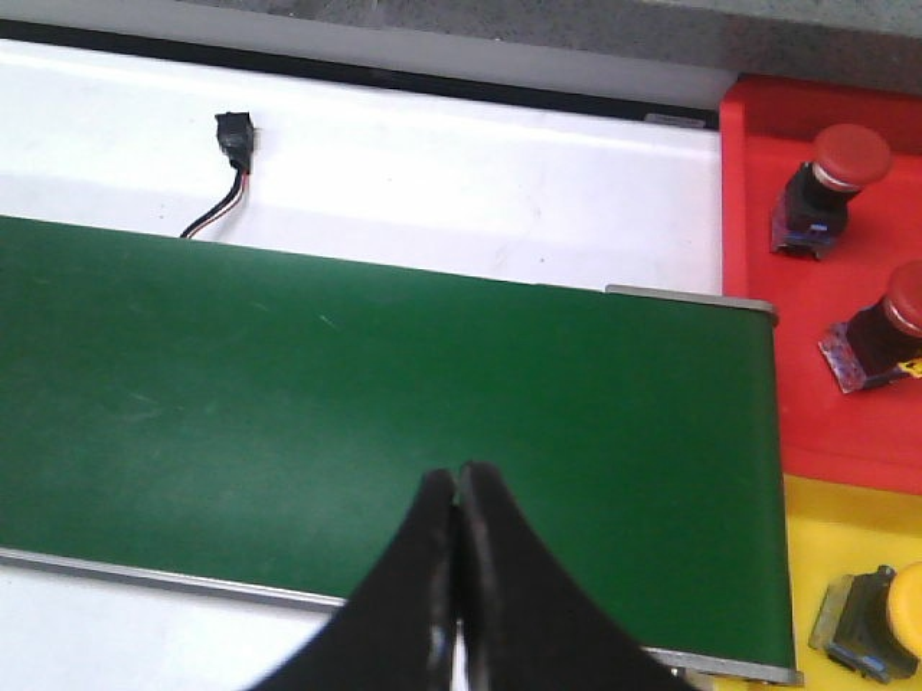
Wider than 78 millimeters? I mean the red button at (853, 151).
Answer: No.
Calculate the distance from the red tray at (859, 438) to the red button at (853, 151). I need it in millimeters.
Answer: approx 145 millimeters
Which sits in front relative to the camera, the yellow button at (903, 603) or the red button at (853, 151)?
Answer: Going with the yellow button.
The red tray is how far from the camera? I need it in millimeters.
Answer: The camera is 366 millimeters from the red tray.
